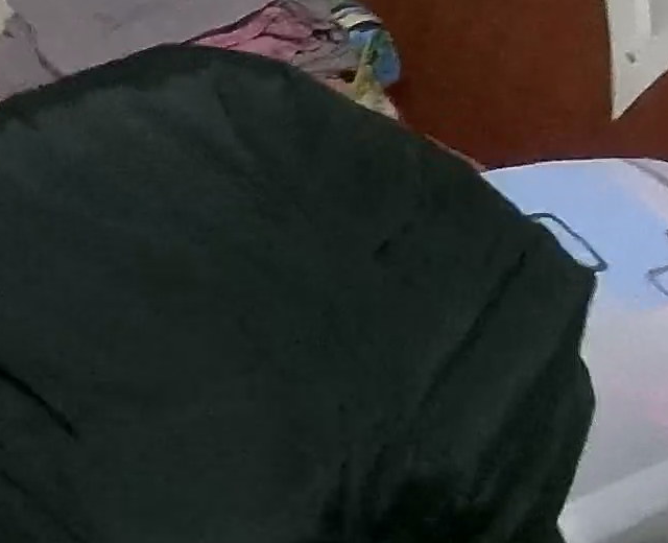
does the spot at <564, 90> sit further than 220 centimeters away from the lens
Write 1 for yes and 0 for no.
0

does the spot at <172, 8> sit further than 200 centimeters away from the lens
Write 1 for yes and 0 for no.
0

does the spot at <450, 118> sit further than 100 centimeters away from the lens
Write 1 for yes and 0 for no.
1

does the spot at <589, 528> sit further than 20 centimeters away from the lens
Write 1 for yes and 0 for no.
1

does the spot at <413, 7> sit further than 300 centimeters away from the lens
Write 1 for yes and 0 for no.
0

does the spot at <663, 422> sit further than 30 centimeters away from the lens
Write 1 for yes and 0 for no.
1

